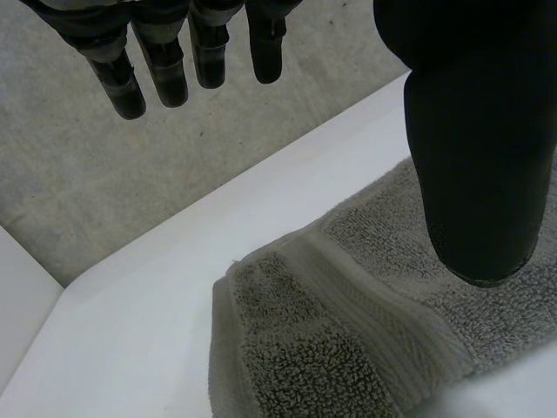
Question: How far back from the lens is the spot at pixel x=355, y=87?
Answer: Around 671mm.

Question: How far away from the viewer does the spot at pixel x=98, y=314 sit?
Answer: Around 432mm.

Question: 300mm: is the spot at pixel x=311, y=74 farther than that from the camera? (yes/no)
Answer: Yes.

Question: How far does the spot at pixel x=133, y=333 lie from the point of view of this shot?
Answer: Around 352mm.

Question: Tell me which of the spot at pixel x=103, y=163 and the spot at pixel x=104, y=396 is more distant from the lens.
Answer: The spot at pixel x=103, y=163.

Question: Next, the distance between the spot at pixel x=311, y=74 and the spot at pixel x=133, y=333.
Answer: Around 524mm.

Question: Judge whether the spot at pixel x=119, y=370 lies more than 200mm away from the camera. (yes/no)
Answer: Yes.

